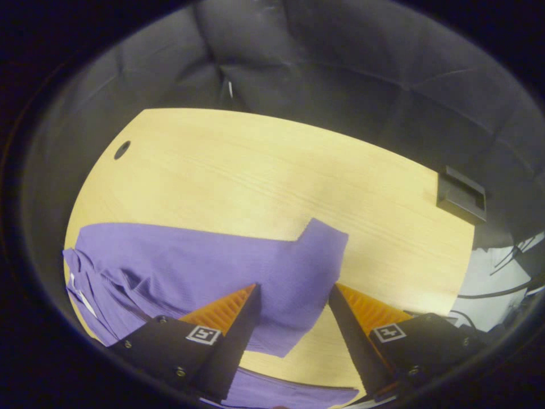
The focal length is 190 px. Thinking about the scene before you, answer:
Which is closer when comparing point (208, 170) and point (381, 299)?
point (381, 299)

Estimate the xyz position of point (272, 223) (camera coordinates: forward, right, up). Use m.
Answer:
(0.151, 0.000, -0.018)

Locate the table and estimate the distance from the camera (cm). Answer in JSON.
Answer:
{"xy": [273, 176], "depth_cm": 16.8}

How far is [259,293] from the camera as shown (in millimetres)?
125

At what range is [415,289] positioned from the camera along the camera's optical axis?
0.342 ft

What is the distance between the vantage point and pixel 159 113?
0.914 feet

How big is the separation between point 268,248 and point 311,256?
3.5 cm

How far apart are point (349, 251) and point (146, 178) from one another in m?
0.262

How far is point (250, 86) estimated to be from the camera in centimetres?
40.5

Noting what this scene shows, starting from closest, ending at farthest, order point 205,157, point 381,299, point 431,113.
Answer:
point 381,299 → point 205,157 → point 431,113

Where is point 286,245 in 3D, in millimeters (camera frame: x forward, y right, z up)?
(141, 11, -37)

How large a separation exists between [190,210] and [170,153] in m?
0.112

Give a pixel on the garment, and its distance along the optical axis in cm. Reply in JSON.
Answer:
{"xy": [188, 267], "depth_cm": 14.7}

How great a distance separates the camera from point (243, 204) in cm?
16.3

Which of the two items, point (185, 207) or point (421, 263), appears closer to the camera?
point (421, 263)

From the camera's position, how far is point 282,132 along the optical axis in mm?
188

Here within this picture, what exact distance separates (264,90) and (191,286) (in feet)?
1.688

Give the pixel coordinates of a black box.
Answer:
(461, 195)

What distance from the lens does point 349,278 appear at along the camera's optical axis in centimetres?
12.3

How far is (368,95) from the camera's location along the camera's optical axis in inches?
12.55
